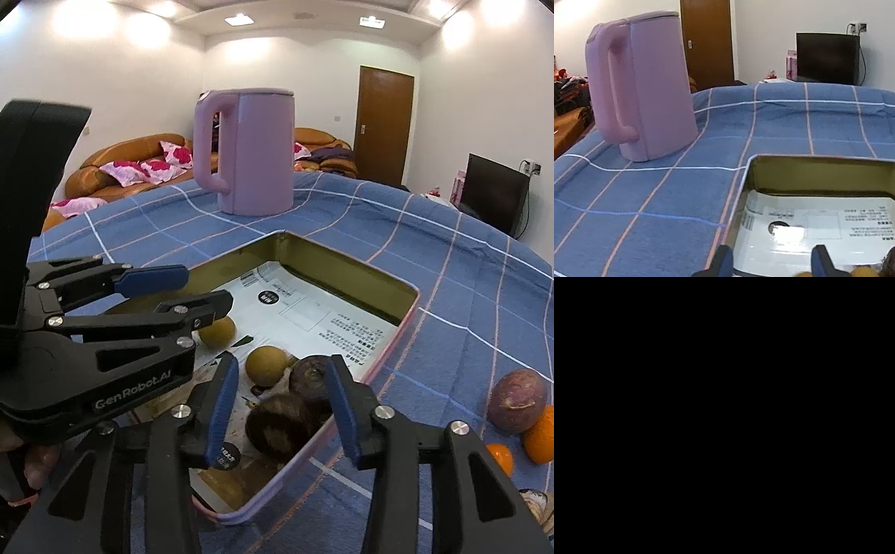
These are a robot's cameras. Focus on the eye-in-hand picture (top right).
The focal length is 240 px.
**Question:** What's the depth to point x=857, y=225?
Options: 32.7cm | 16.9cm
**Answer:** 16.9cm

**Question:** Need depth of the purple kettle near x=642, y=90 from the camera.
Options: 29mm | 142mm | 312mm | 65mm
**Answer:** 312mm

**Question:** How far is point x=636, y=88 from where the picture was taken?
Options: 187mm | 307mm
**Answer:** 307mm

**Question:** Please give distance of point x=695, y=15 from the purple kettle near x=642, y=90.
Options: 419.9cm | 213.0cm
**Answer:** 419.9cm

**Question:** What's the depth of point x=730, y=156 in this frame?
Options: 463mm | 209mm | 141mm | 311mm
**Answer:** 311mm

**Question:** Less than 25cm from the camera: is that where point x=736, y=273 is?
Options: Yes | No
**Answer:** Yes

